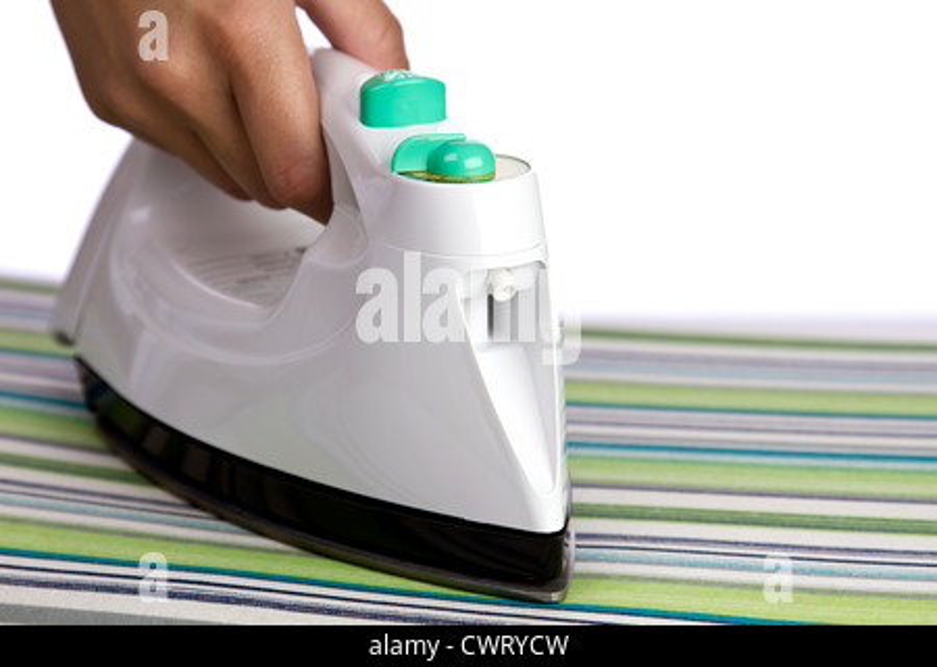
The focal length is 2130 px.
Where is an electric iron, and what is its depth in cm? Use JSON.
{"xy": [340, 347], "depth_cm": 77.2}
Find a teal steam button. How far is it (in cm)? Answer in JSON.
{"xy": [402, 101], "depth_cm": 77.1}
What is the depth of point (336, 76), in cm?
81.3
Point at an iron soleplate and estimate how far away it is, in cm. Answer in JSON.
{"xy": [332, 513], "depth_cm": 78.9}
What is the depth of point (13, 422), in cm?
92.2
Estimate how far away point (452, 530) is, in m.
0.760
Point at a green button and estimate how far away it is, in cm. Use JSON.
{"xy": [444, 159], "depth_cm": 73.9}
